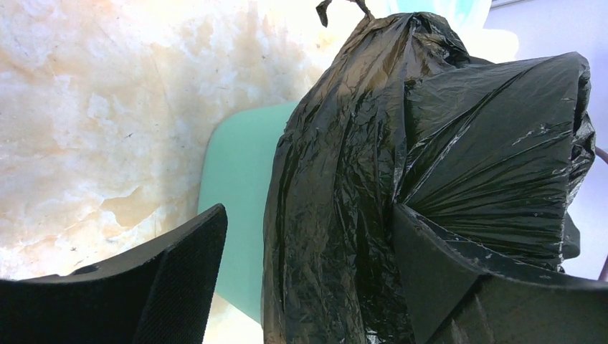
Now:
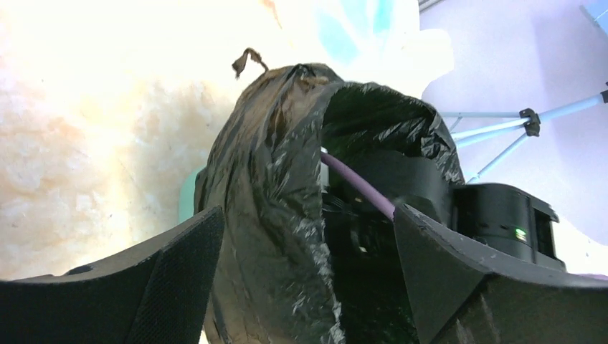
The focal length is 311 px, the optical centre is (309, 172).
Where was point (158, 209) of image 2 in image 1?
[187, 143]
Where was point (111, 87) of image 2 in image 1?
out of view
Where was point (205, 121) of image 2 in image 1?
[262, 51]
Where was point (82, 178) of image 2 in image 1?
[104, 74]
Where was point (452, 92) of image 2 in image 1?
hidden
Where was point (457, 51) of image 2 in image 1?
hidden
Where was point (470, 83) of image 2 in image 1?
hidden
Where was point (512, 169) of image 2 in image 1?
hidden
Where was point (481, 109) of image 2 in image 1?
hidden
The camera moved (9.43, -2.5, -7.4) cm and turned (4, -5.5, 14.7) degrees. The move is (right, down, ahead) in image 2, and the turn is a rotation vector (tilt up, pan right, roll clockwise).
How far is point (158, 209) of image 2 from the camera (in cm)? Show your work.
In image 1: (187, 143)
Lens distortion: small
Corrected for the turn = (187, 143) rotated by (-4, 5.5, -14.7) degrees = (220, 192)
Shift in x = 220 − 158 = 62 px
Pixels from centre = 220 − 309 = -89 px
Depth = (focal length × move right − pixels from centre × move ahead) ÷ shift = (311 × 9.43 − (-89) × (-7.4)) ÷ 62 = (2932.73 − 658.6) ÷ 62 = 2274.13 ÷ 62 = 36.7 cm
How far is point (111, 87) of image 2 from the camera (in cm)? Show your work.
In image 1: out of view, so can't triangulate
Estimated depth ≈ 34.9 cm
